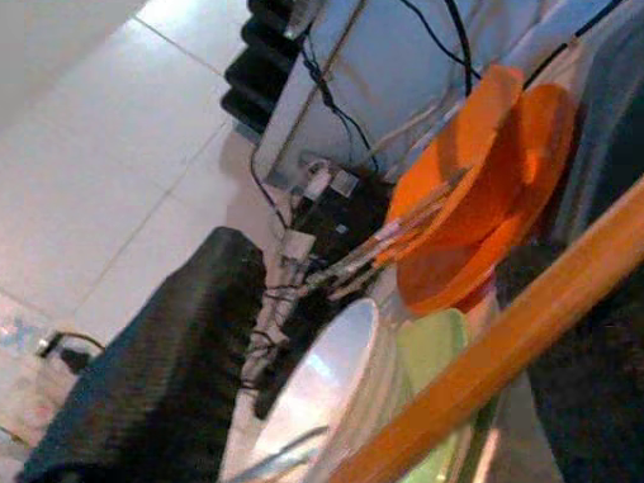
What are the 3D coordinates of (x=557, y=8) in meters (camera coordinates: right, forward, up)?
(0.213, 0.444, 0.212)

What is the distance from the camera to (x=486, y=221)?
0.362 m

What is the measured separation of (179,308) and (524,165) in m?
0.345

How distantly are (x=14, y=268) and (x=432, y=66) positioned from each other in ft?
2.245

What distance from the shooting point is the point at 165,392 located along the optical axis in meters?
0.064

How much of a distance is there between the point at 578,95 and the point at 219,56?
0.791m

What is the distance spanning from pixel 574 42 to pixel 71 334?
761 millimetres

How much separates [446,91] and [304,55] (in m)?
0.181

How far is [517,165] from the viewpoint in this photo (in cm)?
35.9

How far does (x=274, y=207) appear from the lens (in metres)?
0.953

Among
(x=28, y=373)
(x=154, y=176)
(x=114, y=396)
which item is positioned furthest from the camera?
(x=154, y=176)

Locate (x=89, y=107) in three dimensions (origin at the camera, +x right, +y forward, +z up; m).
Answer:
(-0.410, 0.906, 0.237)

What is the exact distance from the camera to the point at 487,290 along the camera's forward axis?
0.342m

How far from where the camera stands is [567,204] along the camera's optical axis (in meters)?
0.316

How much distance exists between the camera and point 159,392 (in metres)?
0.063

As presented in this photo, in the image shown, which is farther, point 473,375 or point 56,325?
point 56,325

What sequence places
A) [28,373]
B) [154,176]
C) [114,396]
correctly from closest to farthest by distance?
[114,396]
[28,373]
[154,176]

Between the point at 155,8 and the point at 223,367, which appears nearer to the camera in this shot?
the point at 223,367

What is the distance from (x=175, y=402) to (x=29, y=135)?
94.7cm

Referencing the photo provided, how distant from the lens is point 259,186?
0.954 meters

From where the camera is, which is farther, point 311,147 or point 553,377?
point 311,147

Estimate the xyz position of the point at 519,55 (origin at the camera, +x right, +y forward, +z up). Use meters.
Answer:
(0.197, 0.495, 0.187)

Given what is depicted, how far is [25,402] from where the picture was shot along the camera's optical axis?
2.454ft
